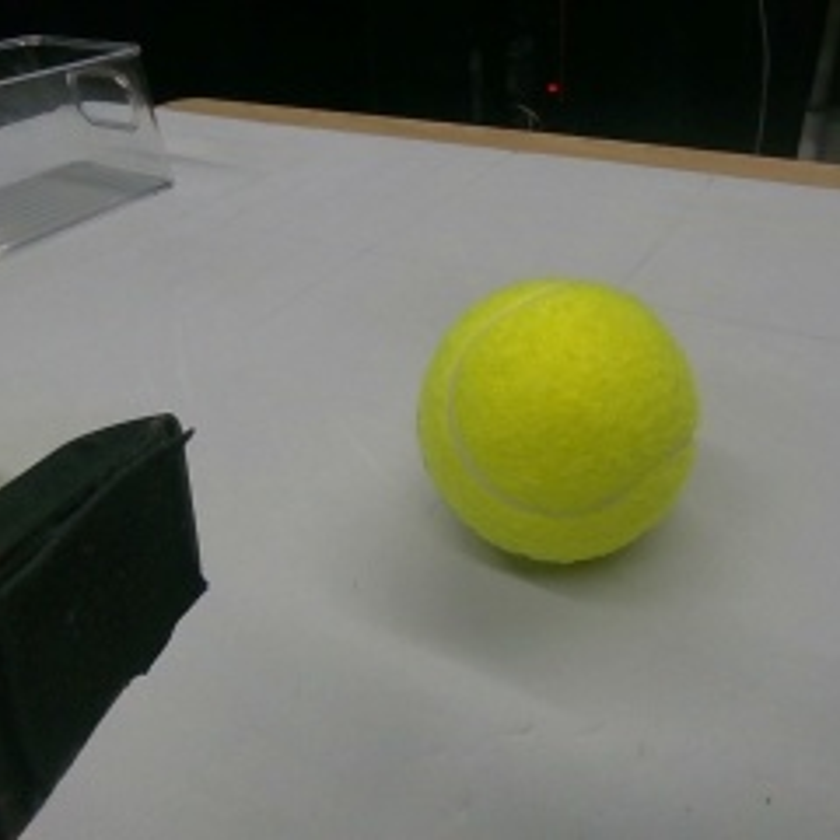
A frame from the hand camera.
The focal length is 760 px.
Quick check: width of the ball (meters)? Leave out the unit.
0.062
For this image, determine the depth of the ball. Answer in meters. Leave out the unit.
0.151
